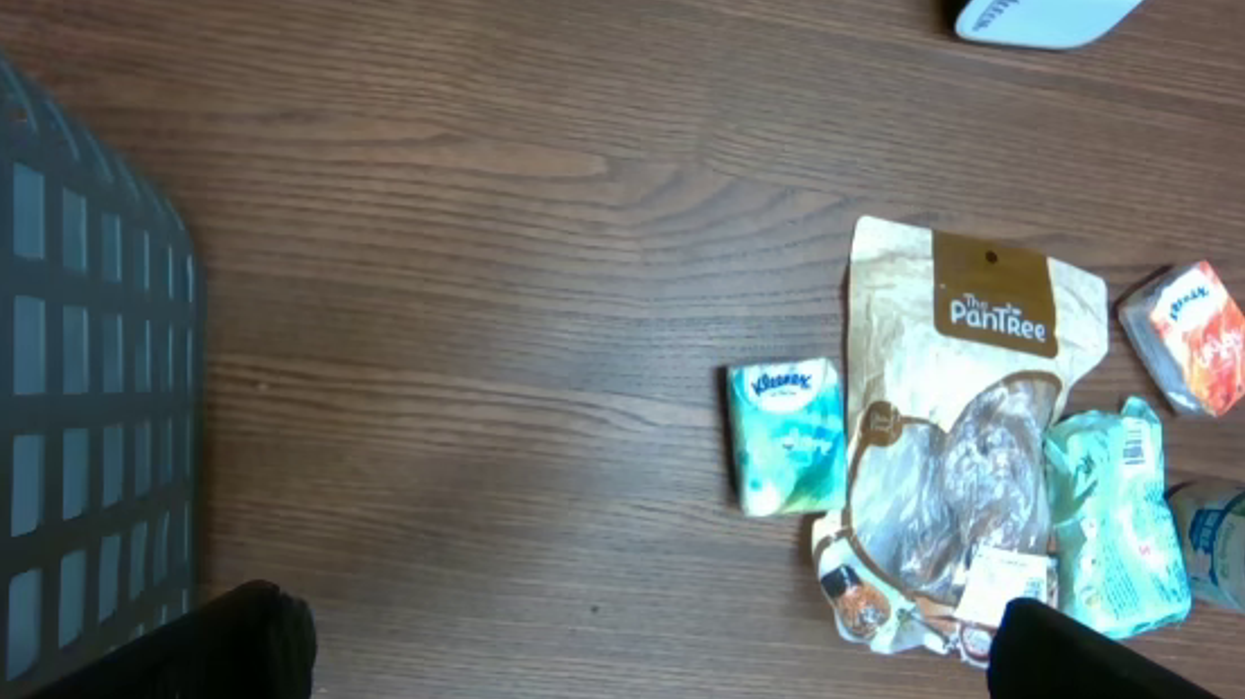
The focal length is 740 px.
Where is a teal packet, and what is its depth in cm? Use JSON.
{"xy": [1119, 549], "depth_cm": 39.1}
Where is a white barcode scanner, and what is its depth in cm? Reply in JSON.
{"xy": [1038, 3], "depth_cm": 37.9}
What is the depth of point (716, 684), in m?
0.384
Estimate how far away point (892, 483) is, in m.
0.377
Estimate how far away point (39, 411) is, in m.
0.190
